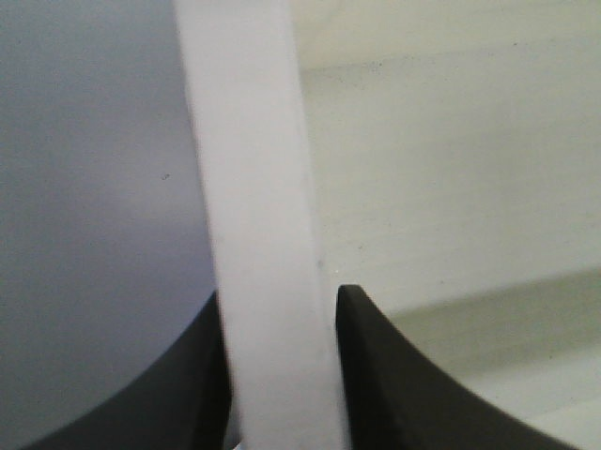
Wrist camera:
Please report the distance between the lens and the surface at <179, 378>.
7.7 cm.
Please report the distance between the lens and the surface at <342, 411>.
8.7 cm.
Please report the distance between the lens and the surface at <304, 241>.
8.3 cm.
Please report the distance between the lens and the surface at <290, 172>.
8.3 cm.
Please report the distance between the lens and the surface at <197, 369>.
8.0 cm.
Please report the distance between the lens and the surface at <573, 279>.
30.4 cm.
